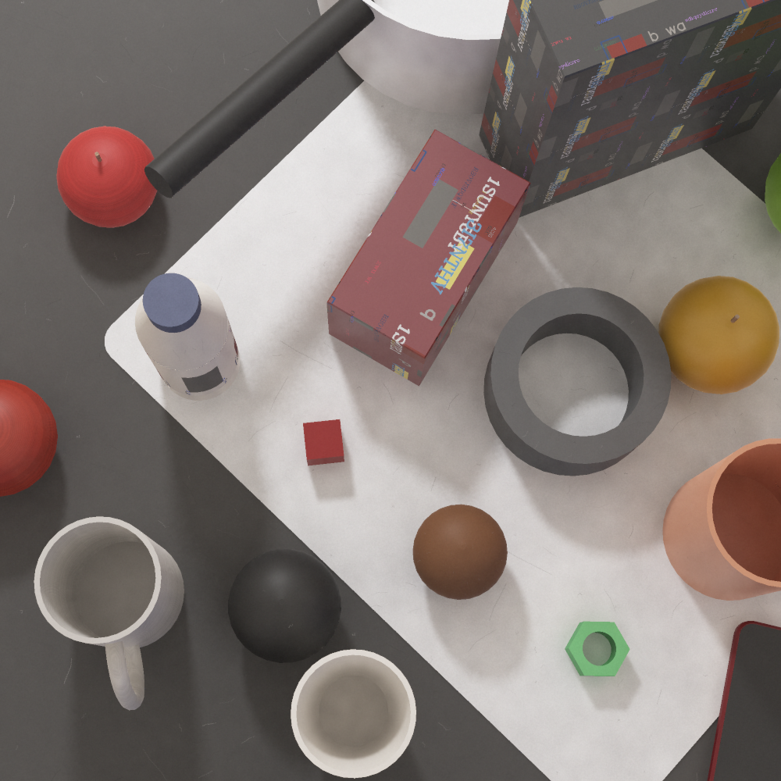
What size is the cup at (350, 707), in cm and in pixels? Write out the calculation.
Real size: about 6.8 cm
Edges: (325, 656), (382, 770)
Size in pixels = sqrt((382 - 325)^2 + (770 - 656)^2) = 127 px
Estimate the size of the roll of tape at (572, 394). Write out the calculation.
Real size: about 11.7 cm
Edges: (540, 470), (615, 295)
Size in pixels = sqrt((615 - 540)^2 + (470 - 295)^2) = 190 px
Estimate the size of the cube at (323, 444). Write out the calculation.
Real size: about 2.6 cm
Edges: (321, 421), (325, 463)
Size in pixels = sqrt((325 - 321)^2 + (463 - 421)^2) = 42 px
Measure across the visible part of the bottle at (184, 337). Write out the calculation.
Real size: about 4.9 cm
Edges: (148, 355), (227, 316)
Size in pixels = sqrt((227 - 148)^2 + (355 - 316)^2) = 88 px
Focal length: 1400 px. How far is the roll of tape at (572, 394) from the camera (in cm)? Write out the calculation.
Distance from the camera = focal length * real size / size in pixels = 1400 * 11.7 / 190 = 86.2 cm
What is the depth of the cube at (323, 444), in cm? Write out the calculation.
Distance from the camera = focal length * real size / size in pixels = 1400 * 2.6 / 42 = 86.7 cm
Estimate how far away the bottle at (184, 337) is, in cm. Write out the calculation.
Distance from the camera = focal length * real size / size in pixels = 1400 * 4.9 / 88 = 78.0 cm
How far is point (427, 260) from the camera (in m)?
0.826
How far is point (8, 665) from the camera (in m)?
0.845
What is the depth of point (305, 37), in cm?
80.4
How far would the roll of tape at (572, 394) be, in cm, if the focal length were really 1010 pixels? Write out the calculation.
Distance from the camera = focal length * real size / size in pixels = 1010 * 11.7 / 190 = 62.2 cm
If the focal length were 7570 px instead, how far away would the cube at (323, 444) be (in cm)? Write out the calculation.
Distance from the camera = focal length * real size / size in pixels = 7570 * 2.6 / 42 = 468.6 cm
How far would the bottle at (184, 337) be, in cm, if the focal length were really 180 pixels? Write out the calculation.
Distance from the camera = focal length * real size / size in pixels = 180 * 4.9 / 88 = 10.0 cm
